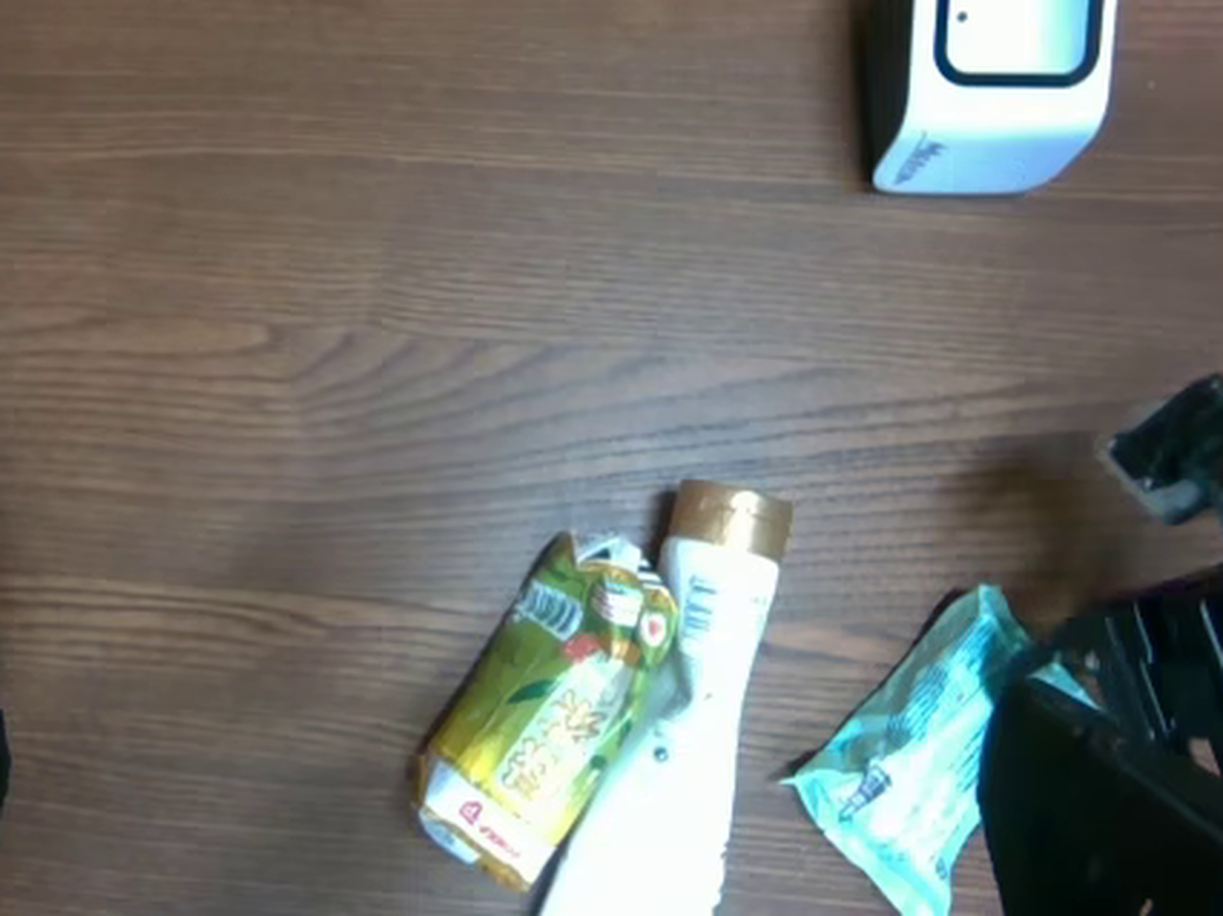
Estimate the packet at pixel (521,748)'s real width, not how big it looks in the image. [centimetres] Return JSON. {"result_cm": 6.5}
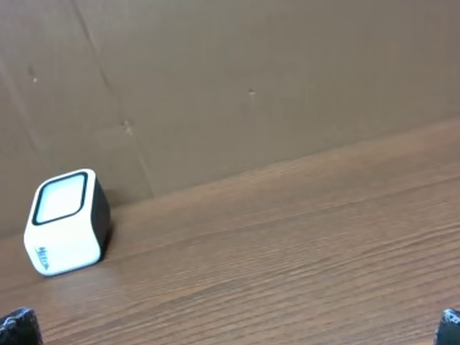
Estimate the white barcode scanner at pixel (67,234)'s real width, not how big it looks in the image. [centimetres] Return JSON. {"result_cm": 11.0}
